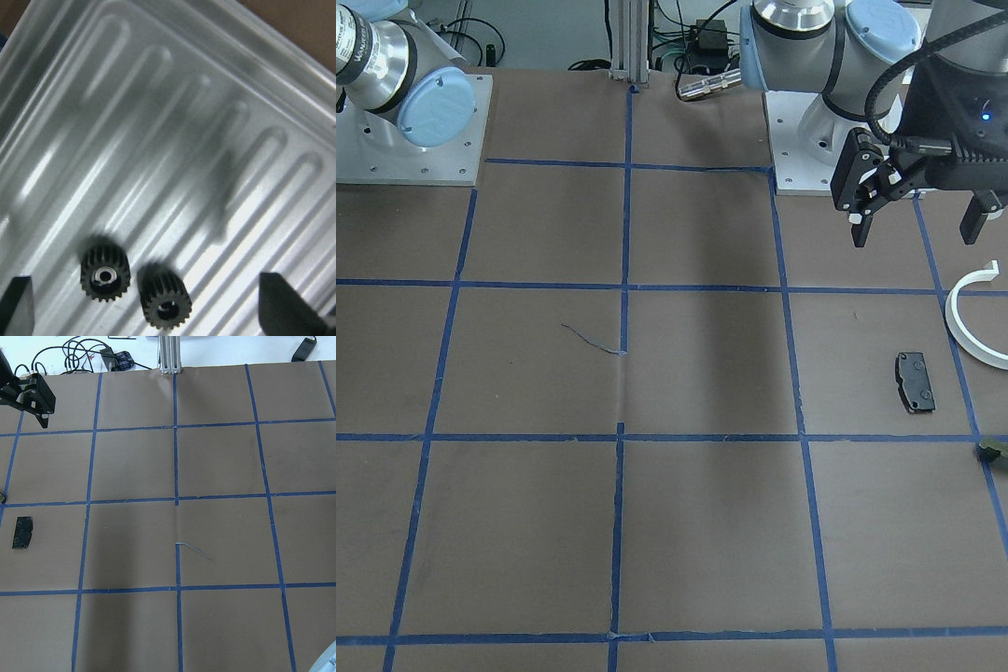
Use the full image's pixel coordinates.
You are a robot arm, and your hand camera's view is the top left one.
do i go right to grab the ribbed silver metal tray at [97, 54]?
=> No.
